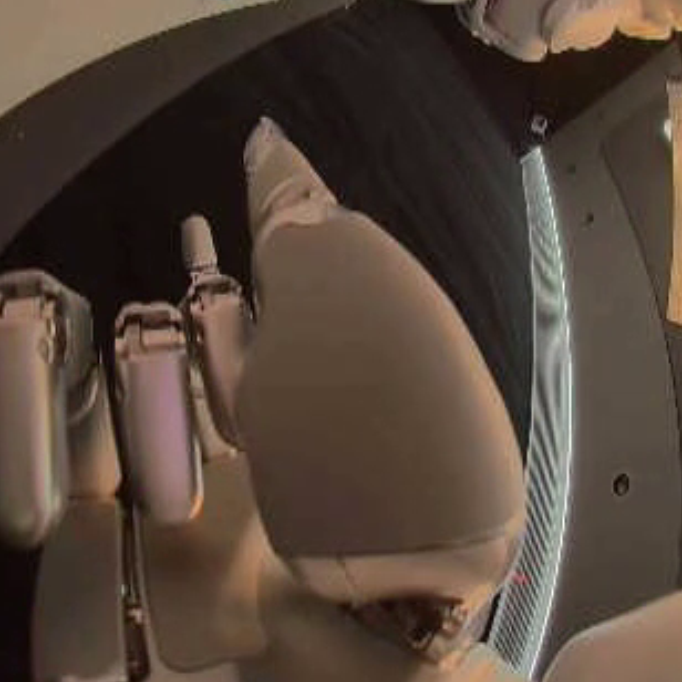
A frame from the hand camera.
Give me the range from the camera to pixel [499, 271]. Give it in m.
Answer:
1.417 meters
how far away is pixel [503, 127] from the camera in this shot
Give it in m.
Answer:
2.160 meters
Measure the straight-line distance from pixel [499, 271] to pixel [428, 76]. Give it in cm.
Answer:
103.4 centimeters
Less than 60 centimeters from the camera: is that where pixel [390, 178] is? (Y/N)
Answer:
N
